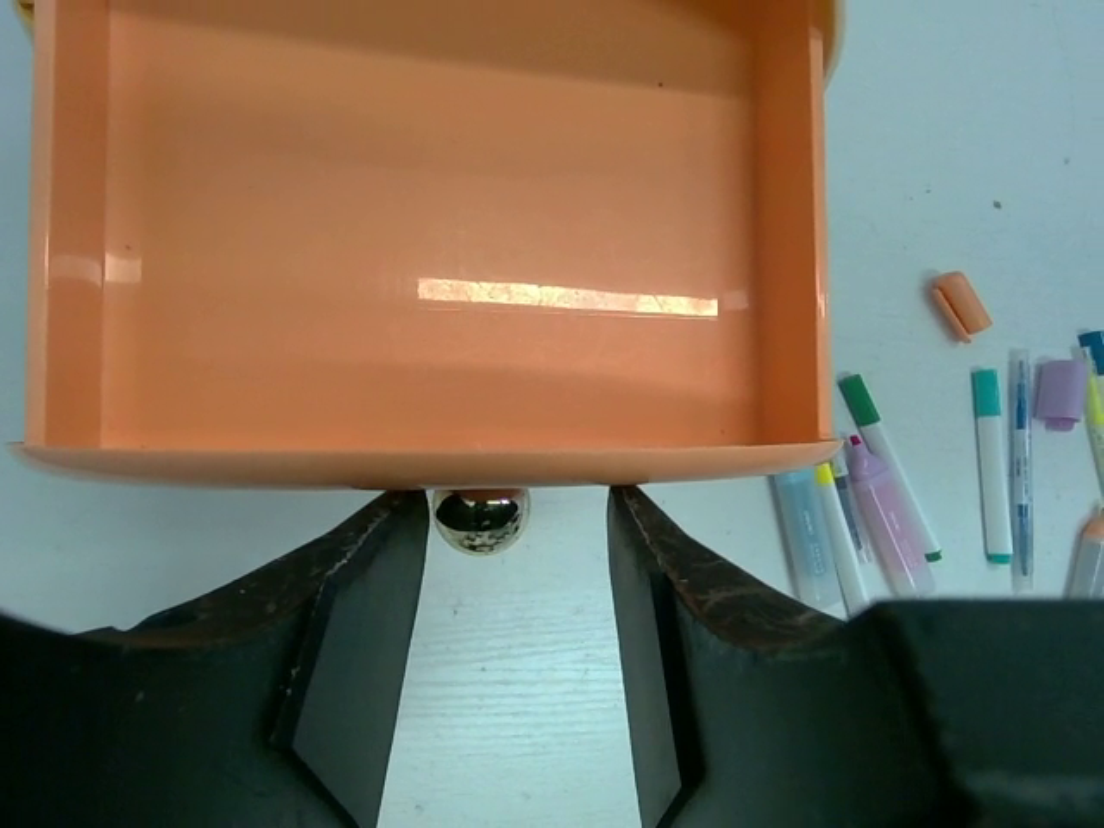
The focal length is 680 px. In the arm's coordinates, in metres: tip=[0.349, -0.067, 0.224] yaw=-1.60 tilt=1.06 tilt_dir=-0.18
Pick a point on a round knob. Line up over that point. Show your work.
Round knob: at (480, 518)
Where the gripper would land: (514, 496)
Error right in the picture: about -0.006 m
Error up in the picture: about -0.005 m
Picture right, in the arm's axes = (cos(yaw), sin(yaw)) = (cos(-1.60), sin(-1.60)) = (-0.029, -1.000)
Picture up, in the arm's axes = (-sin(yaw), cos(yaw)) = (1.000, -0.029)
Move = error right * picture right + error up * picture up = -0.006 * (-0.029, -1.000) + (-0.005) * (1.000, -0.029) = (-0.005, 0.006) m
Goal = tip + move = (0.349, -0.067) + (-0.005, 0.006) = (0.344, -0.061) m
Length of the move = sqrt((-0.005)^2 + 0.006^2) = 0.008 m
Lined up already (within 0.02 m)? 0.008 < 0.02, so yes
